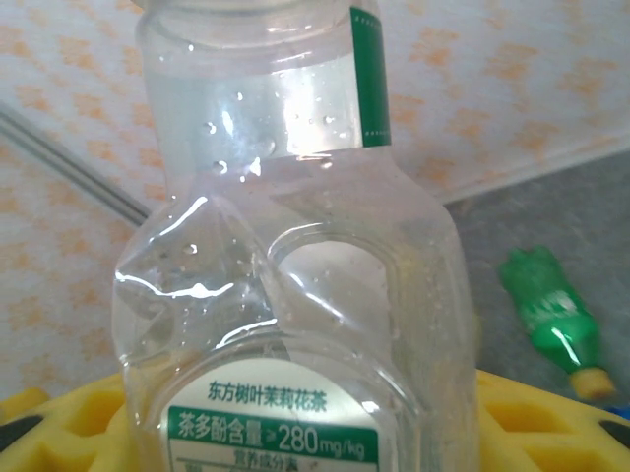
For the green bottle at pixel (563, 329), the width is 6 centimetres.
